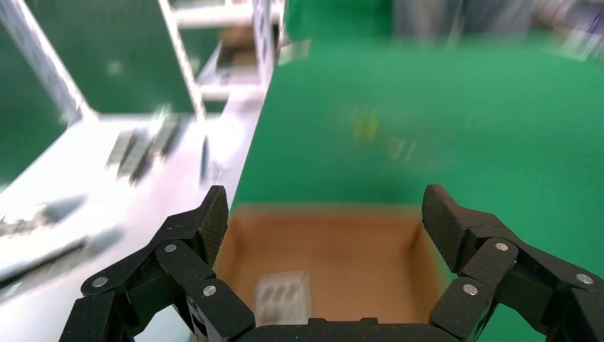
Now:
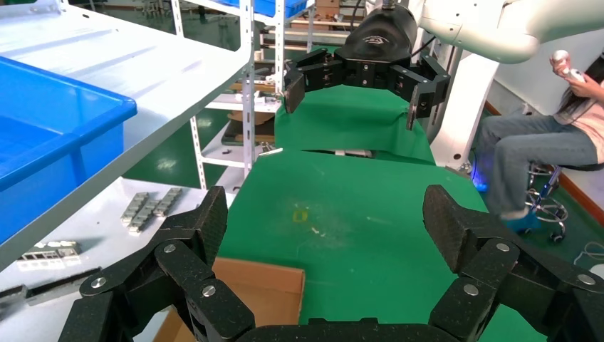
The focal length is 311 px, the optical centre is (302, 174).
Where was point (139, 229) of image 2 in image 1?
[134, 176]
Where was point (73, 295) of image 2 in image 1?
[53, 282]
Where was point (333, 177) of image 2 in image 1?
[395, 66]
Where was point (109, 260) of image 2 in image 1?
[99, 224]
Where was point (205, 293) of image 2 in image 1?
on the gripper
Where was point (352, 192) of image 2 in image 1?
[430, 84]
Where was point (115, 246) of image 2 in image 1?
[102, 204]
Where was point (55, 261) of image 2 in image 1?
[25, 233]
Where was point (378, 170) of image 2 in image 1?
[455, 51]
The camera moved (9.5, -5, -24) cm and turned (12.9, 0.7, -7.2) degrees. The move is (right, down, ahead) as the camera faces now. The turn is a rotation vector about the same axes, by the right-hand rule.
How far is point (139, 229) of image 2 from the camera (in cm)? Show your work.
In image 1: (134, 176)
Lens distortion: small
Without the rotation = (134, 176) rotated by (-12.9, -0.7, 7.2) degrees = (122, 225)
Disparity in x = 122 − 139 = -17 px
Pixels from centre = 122 − 302 = -180 px
Depth = (focal length × move right − pixels from centre × move ahead) / disparity = (311 × 9.5 − (-180) × (-24)) / (-17) = (2954.5 − 4320) / (-17) = -1365.5 / (-17) = 80.3 cm
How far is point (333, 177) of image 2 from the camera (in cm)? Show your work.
In image 1: (395, 66)
Lens distortion: small
Without the rotation = (395, 66) rotated by (-12.9, -0.7, 7.2) degrees = (395, 151)
Disparity in x = 395 − 333 = 62 px
Pixels from centre = 395 − 302 = 93 px
Depth = (focal length × move right − pixels from centre × move ahead) / disparity = (311 × 9.5 − 93 × (-24)) / 62 = (2954.5 − (-2232)) / 62 = 5186.5 / 62 = 83.7 cm
